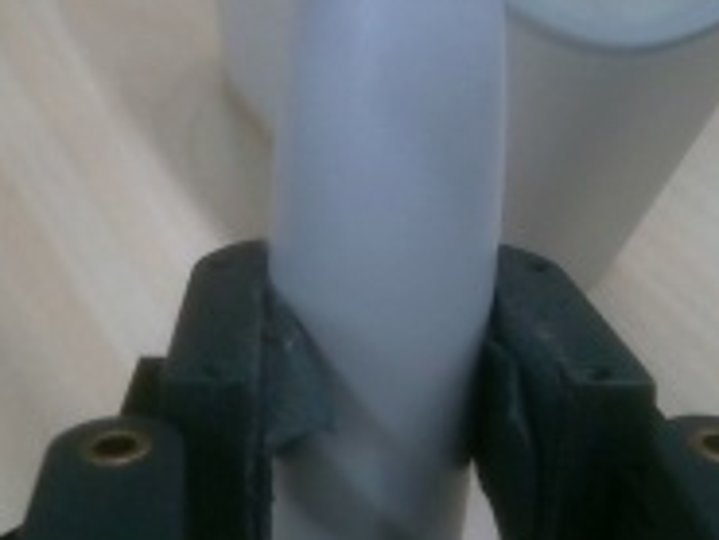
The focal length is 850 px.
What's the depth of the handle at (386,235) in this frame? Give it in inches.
3.3 inches.
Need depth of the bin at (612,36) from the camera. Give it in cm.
15.1 centimetres.
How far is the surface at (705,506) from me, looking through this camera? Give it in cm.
6.5 centimetres.
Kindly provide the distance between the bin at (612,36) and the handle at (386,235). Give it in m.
0.086 metres.
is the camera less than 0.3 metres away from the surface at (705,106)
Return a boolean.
True
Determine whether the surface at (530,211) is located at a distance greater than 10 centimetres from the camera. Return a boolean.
True
